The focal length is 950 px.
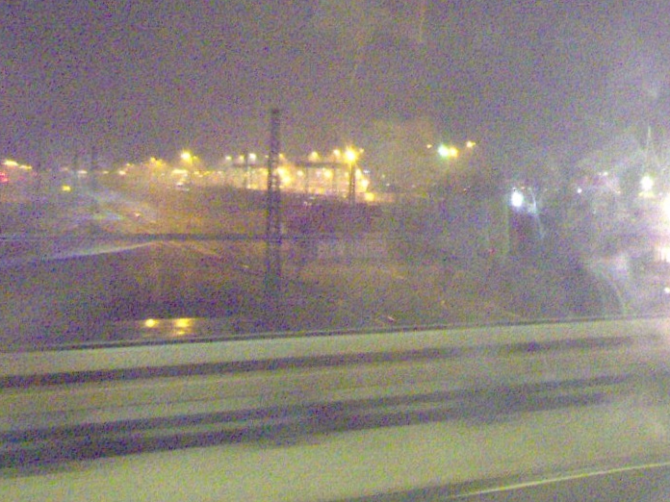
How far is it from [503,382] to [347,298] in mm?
2068

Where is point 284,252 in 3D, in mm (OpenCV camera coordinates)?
(-414, 12, 8689)

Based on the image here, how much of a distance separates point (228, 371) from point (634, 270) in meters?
5.87

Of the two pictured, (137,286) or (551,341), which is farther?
(137,286)

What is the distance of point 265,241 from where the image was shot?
8.65 meters

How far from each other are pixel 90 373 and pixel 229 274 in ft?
10.8

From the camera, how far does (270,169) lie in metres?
64.0

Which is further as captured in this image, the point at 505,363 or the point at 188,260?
the point at 188,260

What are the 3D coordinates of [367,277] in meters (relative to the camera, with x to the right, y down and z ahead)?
(0.32, 0.23, 8.92)

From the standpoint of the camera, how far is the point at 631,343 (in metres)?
6.37

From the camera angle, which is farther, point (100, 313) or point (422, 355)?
point (100, 313)

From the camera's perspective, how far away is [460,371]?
5.97 meters

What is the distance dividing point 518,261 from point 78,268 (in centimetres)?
399

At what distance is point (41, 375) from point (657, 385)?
173 inches

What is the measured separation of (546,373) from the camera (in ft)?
24.1

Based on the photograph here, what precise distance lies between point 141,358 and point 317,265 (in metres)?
3.61

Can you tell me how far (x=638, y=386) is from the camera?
675 cm

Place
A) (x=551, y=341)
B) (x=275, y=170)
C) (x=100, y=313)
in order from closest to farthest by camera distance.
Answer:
(x=551, y=341), (x=100, y=313), (x=275, y=170)

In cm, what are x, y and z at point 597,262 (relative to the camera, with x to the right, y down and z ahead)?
(276, 13, 980)

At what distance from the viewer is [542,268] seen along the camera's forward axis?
31.6ft

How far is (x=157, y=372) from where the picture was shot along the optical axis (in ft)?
17.9

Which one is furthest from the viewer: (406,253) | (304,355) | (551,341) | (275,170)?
(275,170)

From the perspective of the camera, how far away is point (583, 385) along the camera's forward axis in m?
7.25
